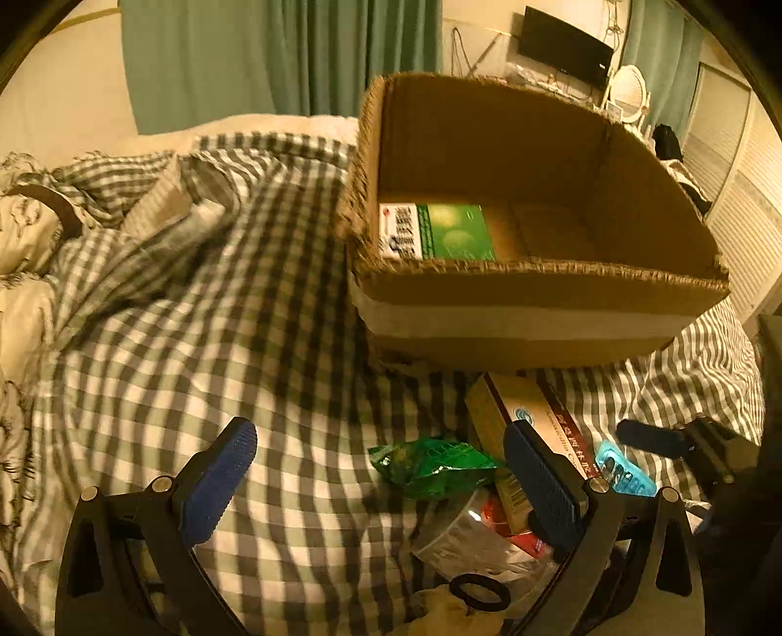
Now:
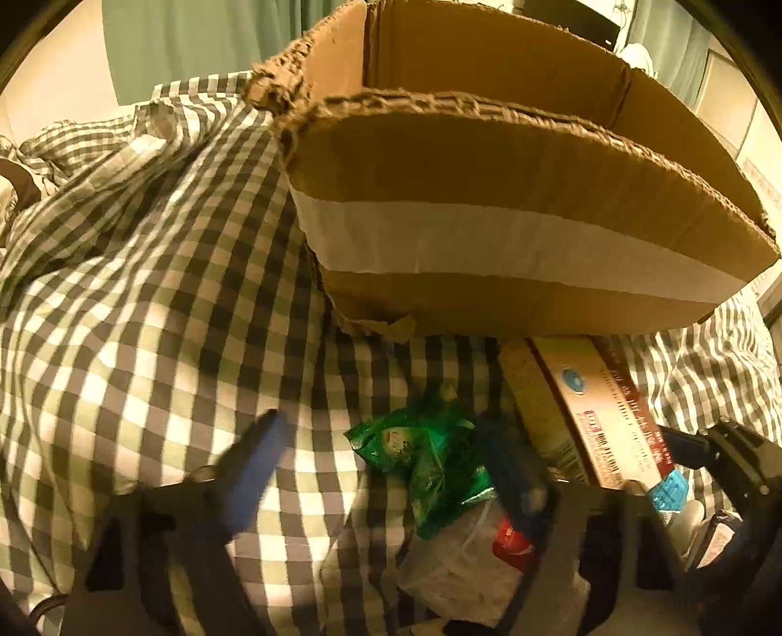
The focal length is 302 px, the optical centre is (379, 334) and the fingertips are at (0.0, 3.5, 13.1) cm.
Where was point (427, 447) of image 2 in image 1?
[425, 458]
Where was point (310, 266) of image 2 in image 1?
[349, 320]
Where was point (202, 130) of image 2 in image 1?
[248, 195]
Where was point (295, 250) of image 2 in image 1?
[333, 304]
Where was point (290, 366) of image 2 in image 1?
[333, 393]
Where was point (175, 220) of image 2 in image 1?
[234, 275]
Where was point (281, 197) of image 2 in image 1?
[319, 259]
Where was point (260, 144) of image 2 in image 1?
[296, 207]
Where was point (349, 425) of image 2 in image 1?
[375, 437]
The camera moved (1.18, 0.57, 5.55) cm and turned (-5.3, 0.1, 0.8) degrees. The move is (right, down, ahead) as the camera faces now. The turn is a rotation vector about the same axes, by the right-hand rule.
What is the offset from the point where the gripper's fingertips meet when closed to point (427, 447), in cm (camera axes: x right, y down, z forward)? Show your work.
Same point in image 1: (425, 458)
Lens distortion: too large to triangulate
Depth by eye ≈ 12.5 cm
Right of the camera ≈ 2.1 cm
Down from the camera ≈ 4.9 cm
From the fingertips = (right, down, depth) - fingertips = (2.1, 4.9, 12.5) - (0.0, 3.5, 13.1) = (2.1, 1.4, -0.6) cm
Would the fingertips close on that exact spot? maybe
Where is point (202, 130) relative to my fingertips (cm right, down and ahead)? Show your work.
Same point in image 1: (248, 195)
Lens distortion: too large to triangulate
Depth by eye ≈ 13.8 cm
Right of the camera ≈ -11.7 cm
Down from the camera ≈ -13.4 cm
From the fingertips = (right, down, depth) - fingertips = (-11.7, -13.4, 13.8) - (0.0, 3.5, 13.1) = (-11.7, -16.9, 0.7) cm
Would the fingertips close on that exact spot? no
